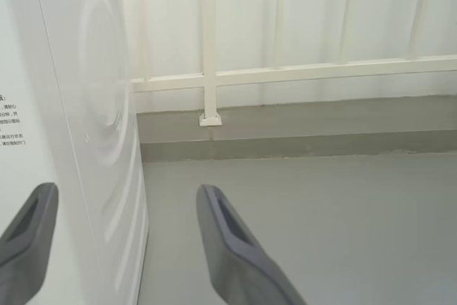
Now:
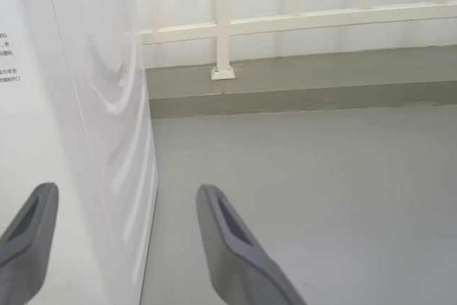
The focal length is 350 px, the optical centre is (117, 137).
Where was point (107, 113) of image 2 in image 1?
[102, 165]
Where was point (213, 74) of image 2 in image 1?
[201, 121]
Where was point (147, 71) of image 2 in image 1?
[138, 116]
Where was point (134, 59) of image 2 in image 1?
[126, 106]
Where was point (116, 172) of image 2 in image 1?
[108, 221]
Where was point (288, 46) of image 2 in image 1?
[272, 95]
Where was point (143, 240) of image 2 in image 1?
[133, 287]
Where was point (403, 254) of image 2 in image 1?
[383, 301]
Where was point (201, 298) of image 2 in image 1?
out of view
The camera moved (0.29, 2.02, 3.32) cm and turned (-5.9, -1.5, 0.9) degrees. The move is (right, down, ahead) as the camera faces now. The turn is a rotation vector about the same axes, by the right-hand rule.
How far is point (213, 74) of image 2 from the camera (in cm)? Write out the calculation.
In image 1: (201, 121)
Lens distortion: small
Corrected for the turn = (201, 121) rotated by (5.9, 1.5, -0.9) degrees = (211, 83)
Shift in y = 83 - 74 = 9 px, too small to triangulate
Estimated depth ≈ 104.5 cm
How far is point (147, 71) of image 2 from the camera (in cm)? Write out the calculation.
In image 1: (138, 116)
Lens distortion: small
Corrected for the turn = (138, 116) rotated by (5.9, 1.5, -0.9) degrees = (147, 79)
Shift in y = 79 - 71 = 8 px, too small to triangulate
Estimated depth ≈ 116.1 cm
